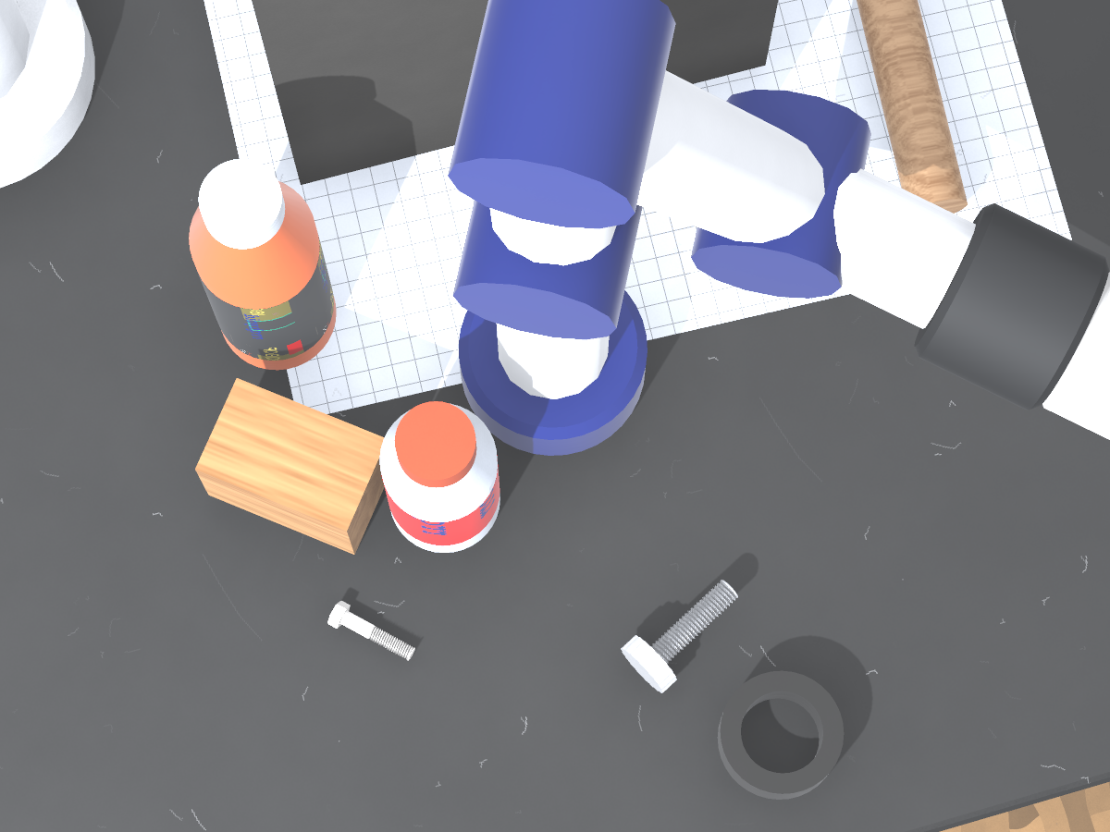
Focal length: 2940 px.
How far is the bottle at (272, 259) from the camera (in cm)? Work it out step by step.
Physical span ~ 4.6 cm
Edge pixels: (202, 283), (320, 244)
Span in pixels = sqrt((320 - 202)**2 + (283 - 244)**2) = 124 px
Distance from the camera = focal length * physical span / span in pixels = 2940 * 4.6 / 124 = 109.1 cm
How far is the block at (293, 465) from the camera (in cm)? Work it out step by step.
Physical span ~ 7.2 cm
Edge pixels: (212, 432), (378, 500)
Span in pixels = sqrt((378 - 212)**2 + (500 - 432)**2) = 179 px
Distance from the camera = focal length * physical span / span in pixels = 2940 * 7.2 / 179 = 118.3 cm
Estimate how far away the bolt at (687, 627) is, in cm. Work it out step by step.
Physical span ~ 5.1 cm
Edge pixels: (639, 672), (732, 588)
Span in pixels = sqrt((732 - 639)**2 + (672 - 588)**2) = 125 px
Distance from the camera = focal length * physical span / span in pixels = 2940 * 5.1 / 125 = 120.0 cm
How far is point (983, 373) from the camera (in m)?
1.09
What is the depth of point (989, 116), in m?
1.22
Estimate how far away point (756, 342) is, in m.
1.20
